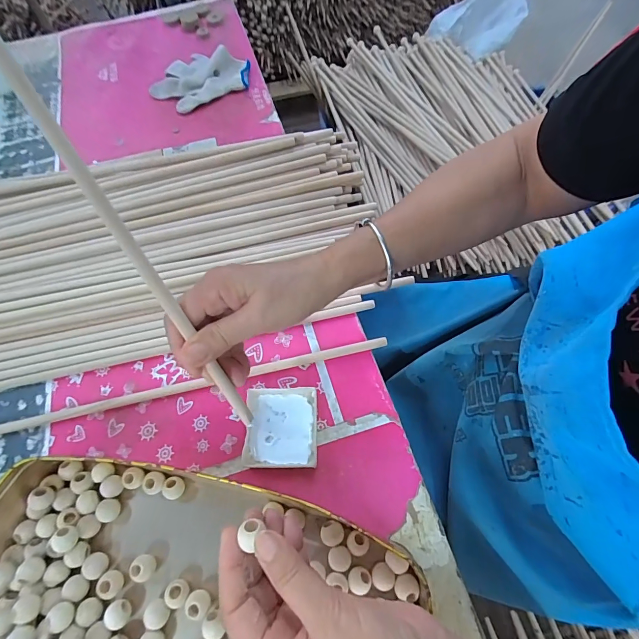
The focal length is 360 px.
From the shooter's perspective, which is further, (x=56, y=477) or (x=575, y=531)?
(x=56, y=477)

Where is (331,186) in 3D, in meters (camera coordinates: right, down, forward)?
(0.015, -0.175, 0.475)

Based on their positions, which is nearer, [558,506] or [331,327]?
[558,506]

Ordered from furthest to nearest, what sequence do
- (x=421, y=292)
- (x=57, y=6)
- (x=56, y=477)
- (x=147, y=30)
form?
(x=57, y=6) → (x=147, y=30) → (x=421, y=292) → (x=56, y=477)

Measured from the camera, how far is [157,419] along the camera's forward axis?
380mm

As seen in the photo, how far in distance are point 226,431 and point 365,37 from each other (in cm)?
161.9

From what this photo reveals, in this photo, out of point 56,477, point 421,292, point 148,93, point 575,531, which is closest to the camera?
point 575,531

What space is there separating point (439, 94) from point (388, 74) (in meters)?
0.137

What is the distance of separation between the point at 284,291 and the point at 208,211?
25.5cm

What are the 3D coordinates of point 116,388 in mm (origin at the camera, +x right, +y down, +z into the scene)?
(-223, 76, 397)

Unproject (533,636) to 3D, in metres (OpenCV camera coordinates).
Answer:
(0.281, 0.416, 0.475)

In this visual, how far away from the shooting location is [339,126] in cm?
90.6

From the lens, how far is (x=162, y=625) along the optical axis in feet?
0.940

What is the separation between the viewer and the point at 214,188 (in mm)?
466

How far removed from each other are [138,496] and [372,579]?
0.221 metres

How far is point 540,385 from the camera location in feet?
0.701

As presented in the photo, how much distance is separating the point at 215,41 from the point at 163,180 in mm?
432

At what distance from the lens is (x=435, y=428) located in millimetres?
412

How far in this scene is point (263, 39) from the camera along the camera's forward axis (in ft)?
4.356

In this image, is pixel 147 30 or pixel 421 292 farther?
pixel 147 30

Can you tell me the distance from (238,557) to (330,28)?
166.6cm

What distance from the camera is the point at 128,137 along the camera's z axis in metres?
0.577

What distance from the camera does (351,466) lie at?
1.148 feet
